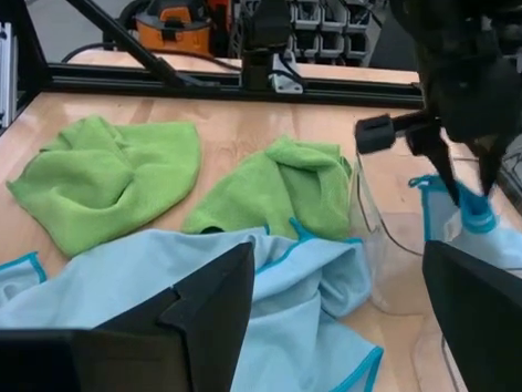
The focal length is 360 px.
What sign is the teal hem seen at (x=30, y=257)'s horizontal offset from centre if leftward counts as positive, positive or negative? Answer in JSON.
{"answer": "positive"}
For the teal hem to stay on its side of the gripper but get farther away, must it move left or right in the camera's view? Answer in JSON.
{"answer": "left"}
